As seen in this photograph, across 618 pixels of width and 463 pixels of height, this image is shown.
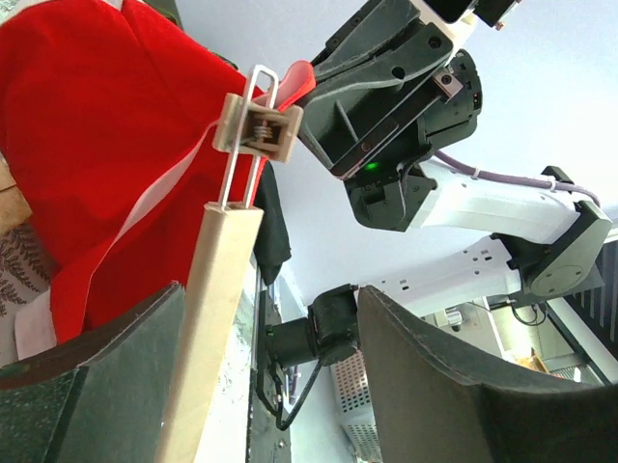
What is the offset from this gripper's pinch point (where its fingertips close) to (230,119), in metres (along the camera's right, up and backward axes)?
(-0.016, 0.064, -0.009)

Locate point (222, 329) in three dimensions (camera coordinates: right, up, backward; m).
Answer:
(-0.039, -0.044, -0.183)

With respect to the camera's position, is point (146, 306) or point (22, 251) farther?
point (22, 251)

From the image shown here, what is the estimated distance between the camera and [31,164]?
0.191 m

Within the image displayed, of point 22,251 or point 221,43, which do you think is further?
point 221,43

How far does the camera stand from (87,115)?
0.193 meters

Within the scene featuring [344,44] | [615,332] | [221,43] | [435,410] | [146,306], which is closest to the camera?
[435,410]

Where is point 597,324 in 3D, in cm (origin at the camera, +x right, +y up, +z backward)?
(264.1, -85.9, -399.8)

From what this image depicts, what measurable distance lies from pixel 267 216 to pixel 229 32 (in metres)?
0.305

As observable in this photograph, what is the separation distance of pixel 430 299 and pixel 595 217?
7.56 inches

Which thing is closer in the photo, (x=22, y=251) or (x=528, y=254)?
(x=22, y=251)

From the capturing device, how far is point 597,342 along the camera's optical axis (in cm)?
391.3

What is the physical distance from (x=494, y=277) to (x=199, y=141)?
421 mm

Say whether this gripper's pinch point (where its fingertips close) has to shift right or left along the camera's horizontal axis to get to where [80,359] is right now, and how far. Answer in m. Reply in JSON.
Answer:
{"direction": "left", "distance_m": 0.029}

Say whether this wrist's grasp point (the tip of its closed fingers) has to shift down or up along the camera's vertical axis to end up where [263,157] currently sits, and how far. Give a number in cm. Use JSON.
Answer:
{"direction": "up", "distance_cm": 5.2}

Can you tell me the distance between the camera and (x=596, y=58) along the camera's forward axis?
72.9 cm

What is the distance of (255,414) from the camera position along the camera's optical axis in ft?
1.569

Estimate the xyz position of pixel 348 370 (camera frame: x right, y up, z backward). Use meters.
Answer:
(0.086, -0.316, -0.946)

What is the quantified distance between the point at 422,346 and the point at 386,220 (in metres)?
0.302

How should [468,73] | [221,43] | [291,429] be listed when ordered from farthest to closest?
[221,43] → [291,429] → [468,73]

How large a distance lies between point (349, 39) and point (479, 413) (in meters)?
0.217

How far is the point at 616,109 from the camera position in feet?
2.562

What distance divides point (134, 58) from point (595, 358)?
4.626 m

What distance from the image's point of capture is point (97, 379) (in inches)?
2.83

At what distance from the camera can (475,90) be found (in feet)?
1.078

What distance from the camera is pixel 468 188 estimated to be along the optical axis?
0.410 meters

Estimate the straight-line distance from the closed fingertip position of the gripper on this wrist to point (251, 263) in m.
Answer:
0.536
